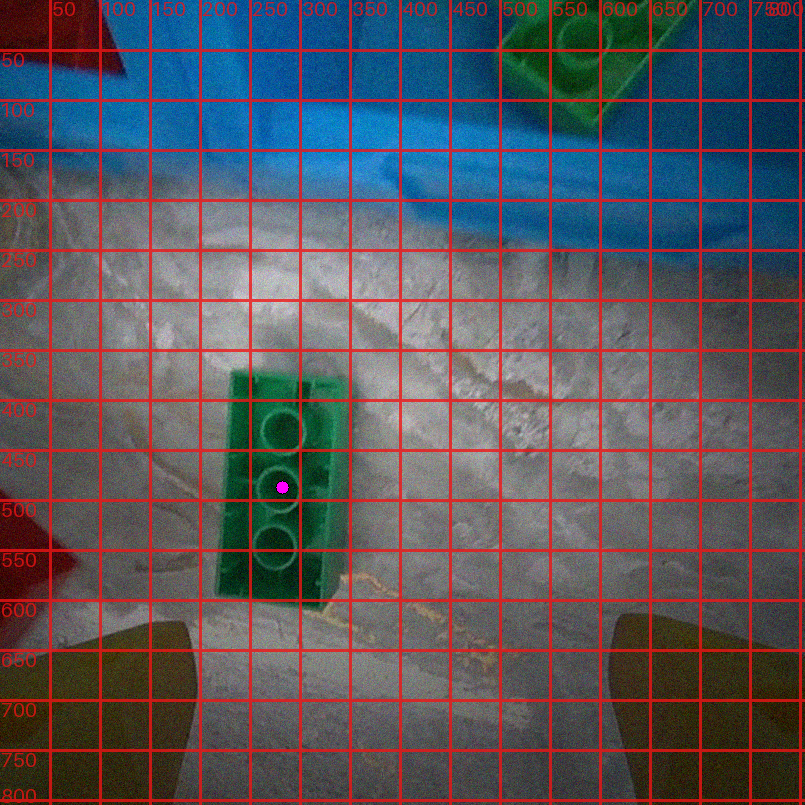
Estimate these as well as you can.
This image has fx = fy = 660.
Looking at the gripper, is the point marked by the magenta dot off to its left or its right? left
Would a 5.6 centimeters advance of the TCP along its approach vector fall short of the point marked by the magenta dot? yes
